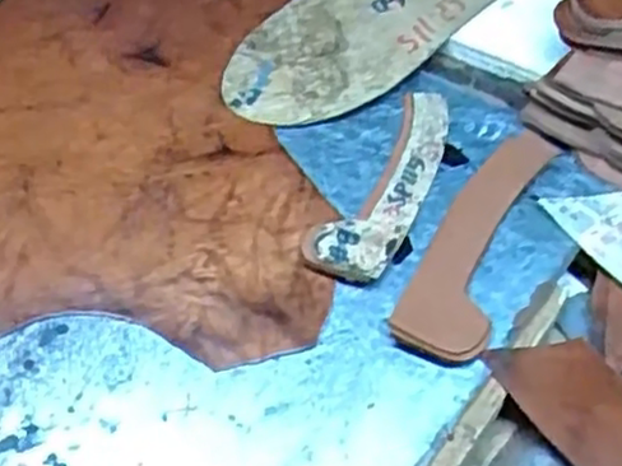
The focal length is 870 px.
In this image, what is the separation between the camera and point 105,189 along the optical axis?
0.647 m

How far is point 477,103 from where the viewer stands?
28.24 inches

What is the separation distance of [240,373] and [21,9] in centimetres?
46.6

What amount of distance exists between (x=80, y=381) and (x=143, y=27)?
1.229 feet

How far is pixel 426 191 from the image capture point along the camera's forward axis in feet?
2.131

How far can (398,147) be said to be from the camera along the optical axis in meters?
0.682

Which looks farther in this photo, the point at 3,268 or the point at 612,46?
the point at 612,46

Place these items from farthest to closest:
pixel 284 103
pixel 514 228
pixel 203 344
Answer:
pixel 284 103 → pixel 514 228 → pixel 203 344

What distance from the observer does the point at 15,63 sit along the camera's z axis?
0.757 metres

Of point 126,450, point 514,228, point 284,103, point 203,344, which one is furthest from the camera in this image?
point 284,103

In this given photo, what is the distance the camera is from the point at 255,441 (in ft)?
1.669

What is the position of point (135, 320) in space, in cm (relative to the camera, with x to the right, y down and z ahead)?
(-11.4, 5.7, 56.5)

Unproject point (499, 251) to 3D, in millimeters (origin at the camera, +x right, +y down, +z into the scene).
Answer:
(130, 13, 609)

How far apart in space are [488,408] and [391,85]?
305mm

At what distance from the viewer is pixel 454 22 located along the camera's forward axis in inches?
30.10

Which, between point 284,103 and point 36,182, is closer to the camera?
point 36,182

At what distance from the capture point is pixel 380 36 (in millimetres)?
753

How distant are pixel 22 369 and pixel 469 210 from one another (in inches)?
12.78

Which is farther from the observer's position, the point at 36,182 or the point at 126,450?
the point at 36,182

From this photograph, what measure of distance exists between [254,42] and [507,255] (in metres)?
0.295

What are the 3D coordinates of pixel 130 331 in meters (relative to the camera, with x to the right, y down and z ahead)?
(-0.116, 0.063, 0.557)

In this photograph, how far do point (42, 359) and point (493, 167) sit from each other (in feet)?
1.157

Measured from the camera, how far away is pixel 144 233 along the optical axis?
24.48 inches
